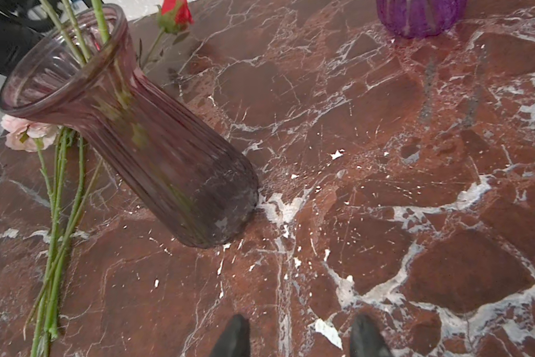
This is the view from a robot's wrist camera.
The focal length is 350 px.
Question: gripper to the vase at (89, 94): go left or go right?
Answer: left

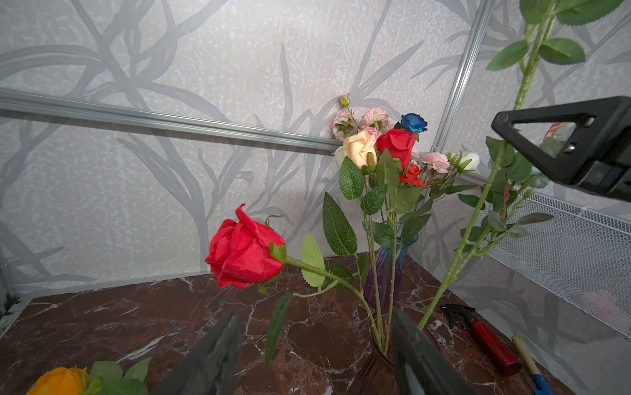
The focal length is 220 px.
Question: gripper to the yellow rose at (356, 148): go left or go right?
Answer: right

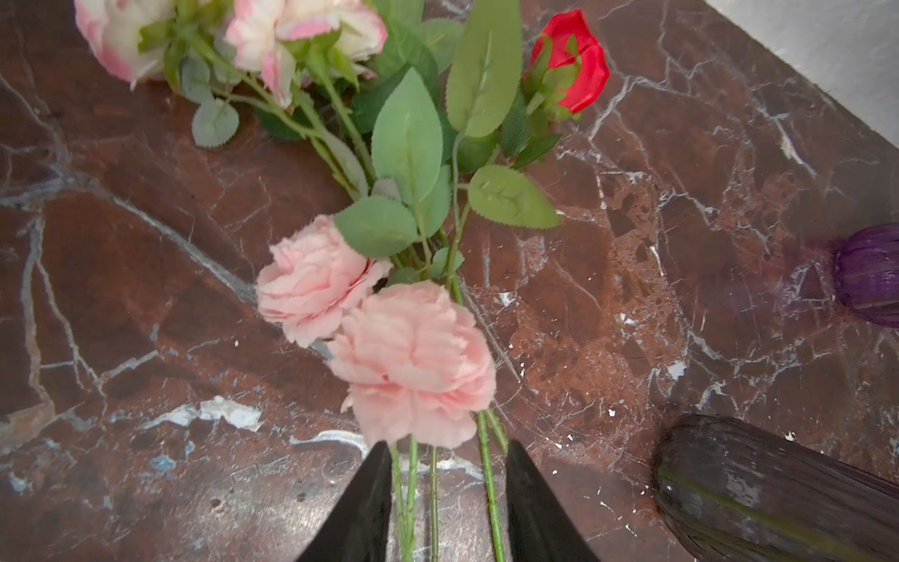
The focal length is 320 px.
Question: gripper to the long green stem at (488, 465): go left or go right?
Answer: right

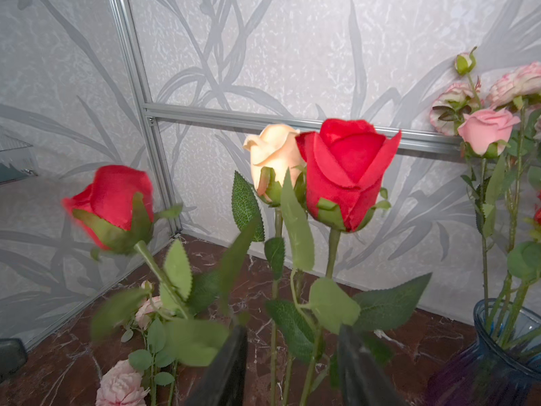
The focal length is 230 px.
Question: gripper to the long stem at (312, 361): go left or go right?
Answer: right

